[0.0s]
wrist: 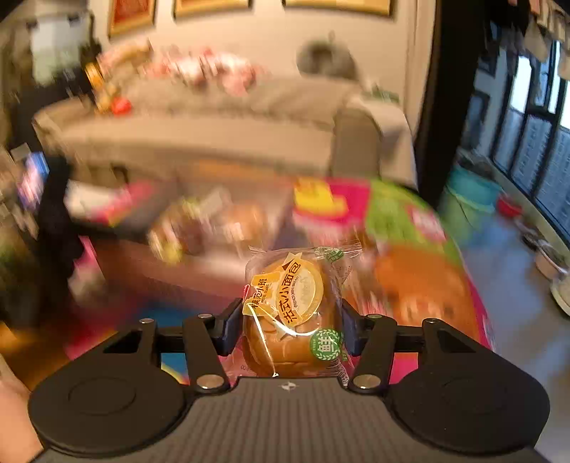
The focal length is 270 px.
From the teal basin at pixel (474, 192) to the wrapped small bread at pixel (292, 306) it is 145.7 cm.
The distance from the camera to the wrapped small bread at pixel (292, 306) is 11.1 cm.
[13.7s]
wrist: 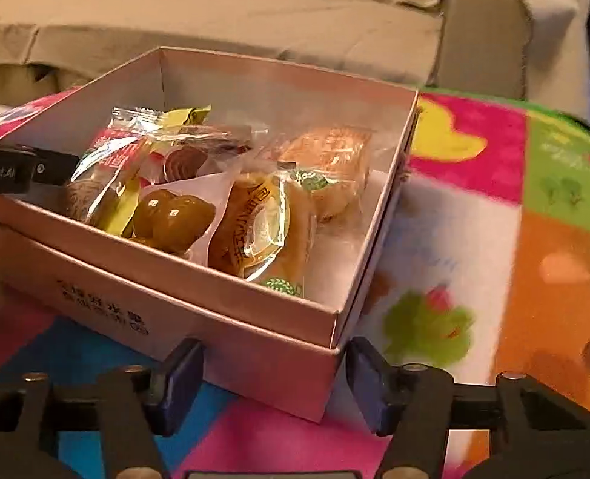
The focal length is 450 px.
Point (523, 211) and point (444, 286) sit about 10.8 cm from each other.
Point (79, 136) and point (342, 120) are 15.9 cm apart.
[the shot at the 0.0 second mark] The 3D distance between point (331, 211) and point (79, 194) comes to 81.0 cm.
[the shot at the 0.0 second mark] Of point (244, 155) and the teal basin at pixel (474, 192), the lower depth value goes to point (244, 155).
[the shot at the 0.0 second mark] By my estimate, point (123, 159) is 114.8 cm from the camera.
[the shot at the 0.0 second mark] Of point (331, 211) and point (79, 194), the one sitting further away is point (79, 194).
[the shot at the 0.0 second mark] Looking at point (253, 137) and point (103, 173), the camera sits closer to point (253, 137).
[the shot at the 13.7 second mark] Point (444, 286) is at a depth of 23.5 cm.
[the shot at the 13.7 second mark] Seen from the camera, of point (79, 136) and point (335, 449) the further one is point (79, 136).
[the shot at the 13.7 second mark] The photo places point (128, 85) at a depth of 25.0 cm.
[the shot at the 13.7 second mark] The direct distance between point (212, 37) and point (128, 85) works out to 73.3 cm.
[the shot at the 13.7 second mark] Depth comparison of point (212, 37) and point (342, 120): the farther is point (212, 37).
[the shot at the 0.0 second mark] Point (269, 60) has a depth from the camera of 142.7 cm.
